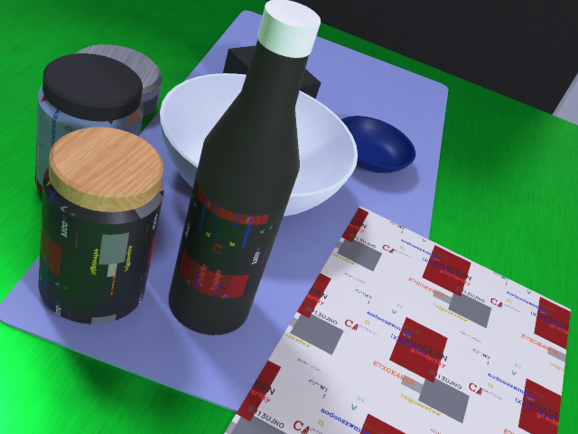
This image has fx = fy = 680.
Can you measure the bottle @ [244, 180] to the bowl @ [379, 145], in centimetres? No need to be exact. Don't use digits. Thirty-five centimetres
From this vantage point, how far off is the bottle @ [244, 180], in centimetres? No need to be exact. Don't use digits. Thirty-nine centimetres
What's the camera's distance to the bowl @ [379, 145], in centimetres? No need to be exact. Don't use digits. Seventy-one centimetres
